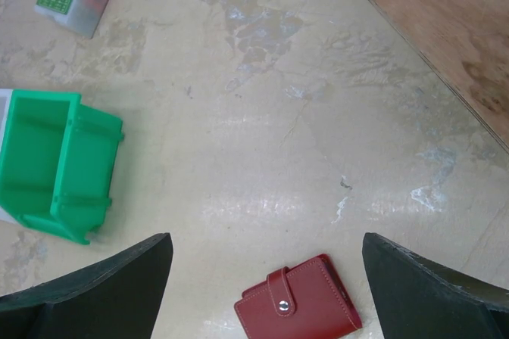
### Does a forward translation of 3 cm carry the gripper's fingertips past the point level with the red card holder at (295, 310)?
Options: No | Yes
No

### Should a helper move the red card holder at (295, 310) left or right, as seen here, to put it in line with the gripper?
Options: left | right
left

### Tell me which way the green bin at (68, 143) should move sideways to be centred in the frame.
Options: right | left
right

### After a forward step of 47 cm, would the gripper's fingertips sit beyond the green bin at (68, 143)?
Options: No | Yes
Yes

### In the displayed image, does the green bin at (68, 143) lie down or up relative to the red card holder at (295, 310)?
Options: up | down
up

